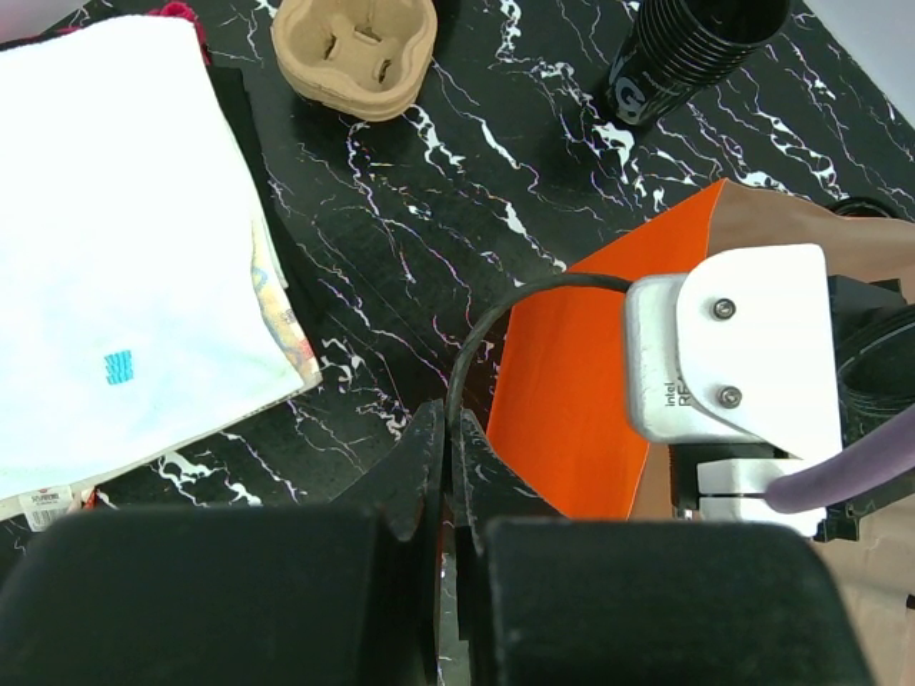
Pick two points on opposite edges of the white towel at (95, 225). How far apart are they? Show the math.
Actual size ≈ 27.2 cm
Opposite edges: (48, 44), (155, 455)
Size in pixels = sqrt((155 - 48)^2 + (455 - 44)^2) = 425 px
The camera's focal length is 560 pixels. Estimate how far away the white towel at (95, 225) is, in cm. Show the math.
Distance = focal length * actual size / size in pixels = 560 * 27.2 / 425 = 35.8 cm
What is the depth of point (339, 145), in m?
0.448
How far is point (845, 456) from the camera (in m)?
0.097
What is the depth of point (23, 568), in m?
0.032
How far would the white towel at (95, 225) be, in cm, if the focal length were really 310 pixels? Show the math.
Distance = focal length * actual size / size in pixels = 310 * 27.2 / 425 = 19.8 cm
